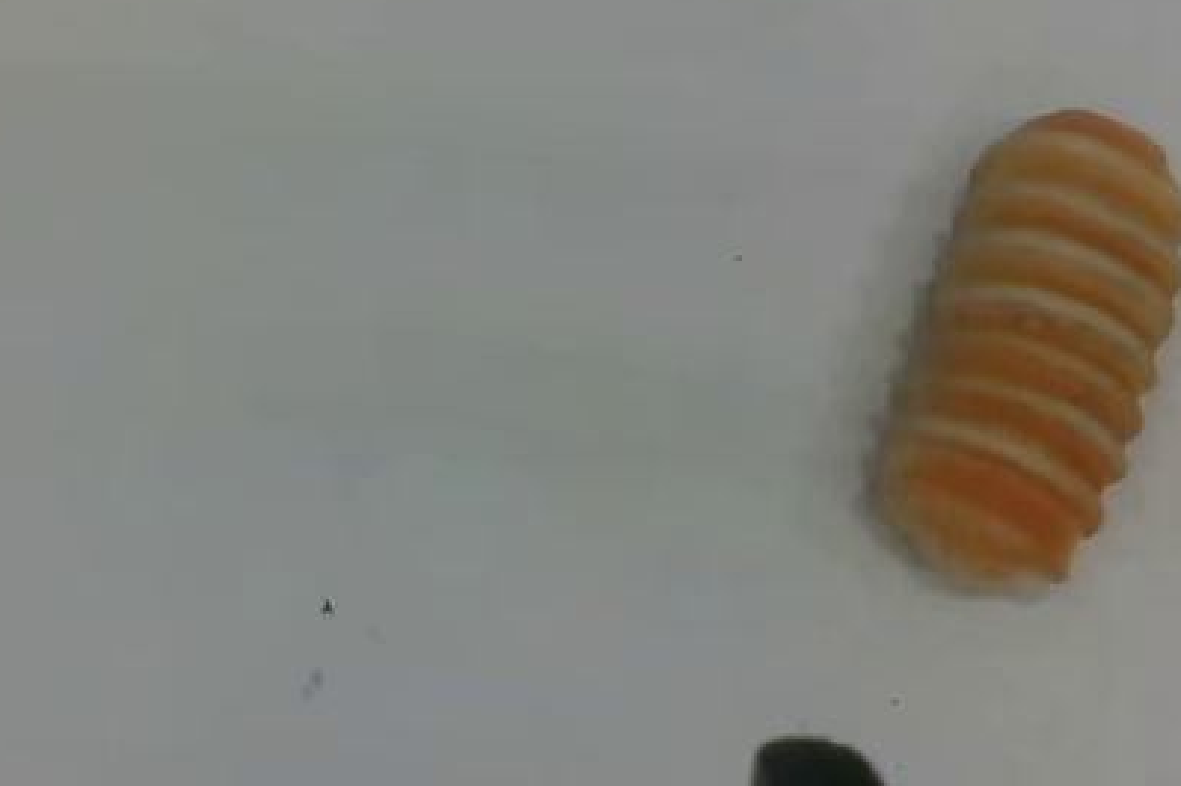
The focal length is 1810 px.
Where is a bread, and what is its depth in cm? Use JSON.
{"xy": [1034, 348], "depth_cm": 47.9}
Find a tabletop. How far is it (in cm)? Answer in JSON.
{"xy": [316, 312], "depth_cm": 53.8}
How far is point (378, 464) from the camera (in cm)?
51.7
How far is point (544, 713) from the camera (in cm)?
48.3
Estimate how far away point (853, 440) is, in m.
0.518
